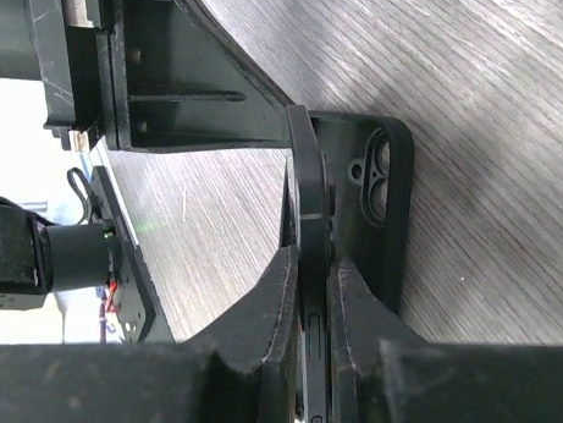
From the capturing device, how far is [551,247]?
140mm

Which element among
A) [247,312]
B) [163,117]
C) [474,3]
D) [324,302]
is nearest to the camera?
[247,312]

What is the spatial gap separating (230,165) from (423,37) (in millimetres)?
159

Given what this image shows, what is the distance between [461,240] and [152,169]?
0.31 metres

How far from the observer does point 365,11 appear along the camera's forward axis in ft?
0.66

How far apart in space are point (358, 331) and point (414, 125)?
0.12 meters

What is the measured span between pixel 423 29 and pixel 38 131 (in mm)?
657

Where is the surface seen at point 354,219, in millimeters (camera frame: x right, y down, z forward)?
(31, 3, 202)

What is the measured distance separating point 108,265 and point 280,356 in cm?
42.9

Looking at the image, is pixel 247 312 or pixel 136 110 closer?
pixel 247 312

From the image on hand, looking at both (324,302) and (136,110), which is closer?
(324,302)

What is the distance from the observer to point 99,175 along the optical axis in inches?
20.55

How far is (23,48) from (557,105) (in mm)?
186

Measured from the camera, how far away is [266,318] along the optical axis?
3.59 inches

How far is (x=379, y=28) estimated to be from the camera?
19.5cm

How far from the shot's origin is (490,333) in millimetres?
160

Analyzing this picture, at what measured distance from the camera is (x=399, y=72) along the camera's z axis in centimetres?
18.7

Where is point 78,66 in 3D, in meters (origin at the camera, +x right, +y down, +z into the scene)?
(-0.074, -0.053, 0.180)

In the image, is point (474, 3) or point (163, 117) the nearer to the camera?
point (474, 3)

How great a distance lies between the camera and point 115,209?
49.4cm

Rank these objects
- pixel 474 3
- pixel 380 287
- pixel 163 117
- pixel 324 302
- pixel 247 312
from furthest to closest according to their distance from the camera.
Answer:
pixel 163 117 → pixel 380 287 → pixel 474 3 → pixel 324 302 → pixel 247 312

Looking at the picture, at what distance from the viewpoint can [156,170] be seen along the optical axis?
1.344 feet

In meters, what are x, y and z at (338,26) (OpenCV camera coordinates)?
(0.026, -0.084, 0.215)
